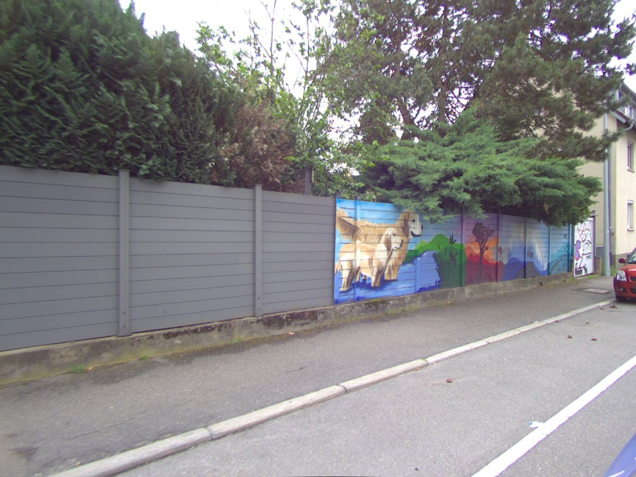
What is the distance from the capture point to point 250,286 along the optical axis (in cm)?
580

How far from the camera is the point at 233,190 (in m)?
5.62

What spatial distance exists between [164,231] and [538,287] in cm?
1067

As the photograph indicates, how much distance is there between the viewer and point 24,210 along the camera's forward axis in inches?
165

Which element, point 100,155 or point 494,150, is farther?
point 494,150

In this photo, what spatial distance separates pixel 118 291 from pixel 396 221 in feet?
16.6

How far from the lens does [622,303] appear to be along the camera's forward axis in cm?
947

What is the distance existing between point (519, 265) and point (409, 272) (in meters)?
5.12

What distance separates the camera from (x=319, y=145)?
7.61 m

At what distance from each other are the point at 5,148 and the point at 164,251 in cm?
184

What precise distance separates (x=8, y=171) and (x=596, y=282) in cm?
1528

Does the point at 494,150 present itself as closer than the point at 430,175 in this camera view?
No

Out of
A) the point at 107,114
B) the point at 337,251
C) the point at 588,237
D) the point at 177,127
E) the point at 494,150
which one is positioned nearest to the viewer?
the point at 107,114

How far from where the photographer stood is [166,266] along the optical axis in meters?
5.06

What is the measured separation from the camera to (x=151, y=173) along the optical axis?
4917 millimetres

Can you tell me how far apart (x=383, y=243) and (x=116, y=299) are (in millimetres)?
4702

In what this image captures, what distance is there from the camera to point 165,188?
500 cm

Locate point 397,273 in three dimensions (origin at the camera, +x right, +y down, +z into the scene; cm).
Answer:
(161, 68, 790)

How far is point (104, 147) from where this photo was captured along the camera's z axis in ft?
15.6

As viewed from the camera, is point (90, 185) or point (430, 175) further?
point (430, 175)

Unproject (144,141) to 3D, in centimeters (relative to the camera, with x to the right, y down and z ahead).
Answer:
(-201, -109, 468)

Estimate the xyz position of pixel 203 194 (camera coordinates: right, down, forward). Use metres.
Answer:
(-1.52, -0.56, 5.32)

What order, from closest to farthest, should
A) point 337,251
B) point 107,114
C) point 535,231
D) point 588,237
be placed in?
point 107,114, point 337,251, point 535,231, point 588,237
